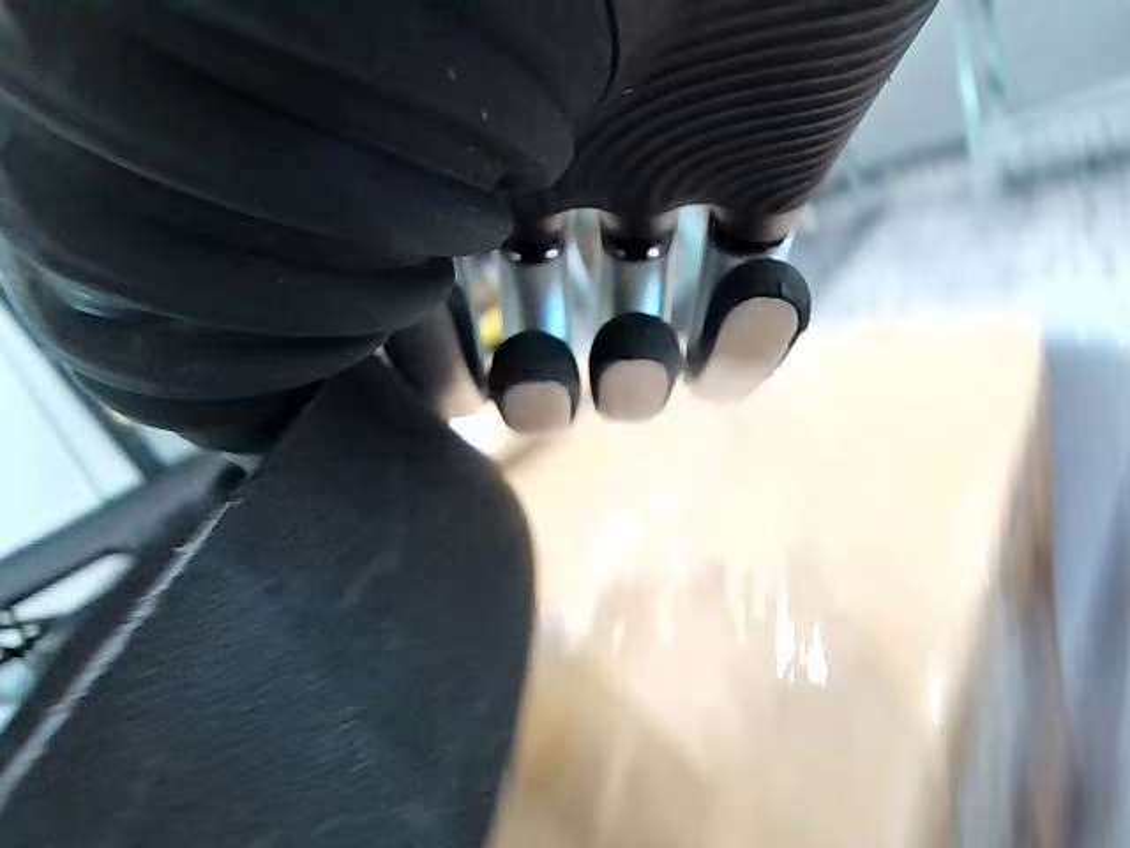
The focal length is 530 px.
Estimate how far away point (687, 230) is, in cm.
10.8
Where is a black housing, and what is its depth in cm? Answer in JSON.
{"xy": [265, 654], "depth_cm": 6.7}
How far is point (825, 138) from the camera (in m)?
0.077
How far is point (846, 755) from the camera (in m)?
0.141
